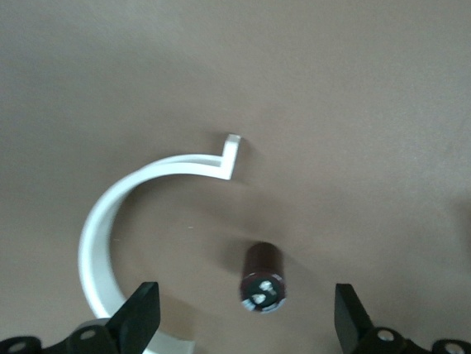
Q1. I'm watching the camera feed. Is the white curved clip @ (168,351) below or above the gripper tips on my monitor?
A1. Below

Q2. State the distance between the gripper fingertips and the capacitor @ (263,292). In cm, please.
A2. 3.4 cm

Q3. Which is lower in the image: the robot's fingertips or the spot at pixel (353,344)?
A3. The spot at pixel (353,344)

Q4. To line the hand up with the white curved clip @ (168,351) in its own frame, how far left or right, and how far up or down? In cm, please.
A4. Left: 6.6 cm and down: 7.5 cm

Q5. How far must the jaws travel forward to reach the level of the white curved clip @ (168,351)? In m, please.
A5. 0.075 m

